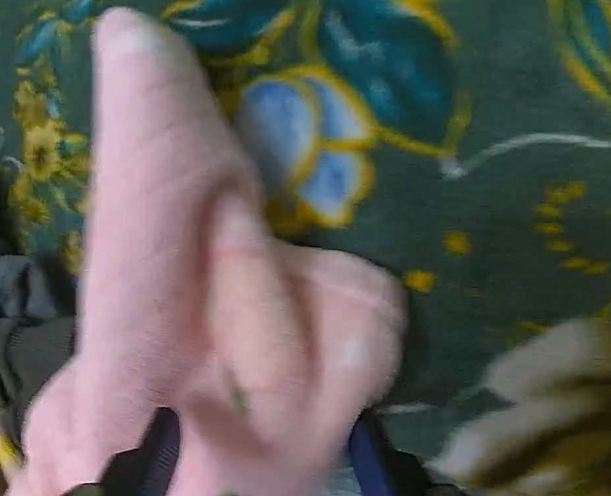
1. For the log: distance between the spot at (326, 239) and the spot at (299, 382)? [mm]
Around 51 millimetres, point to point.
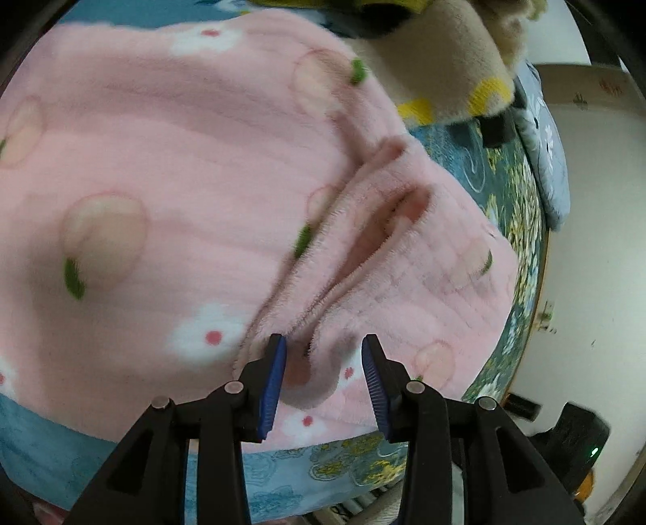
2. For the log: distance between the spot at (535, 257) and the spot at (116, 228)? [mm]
Around 857 millimetres, point to point.
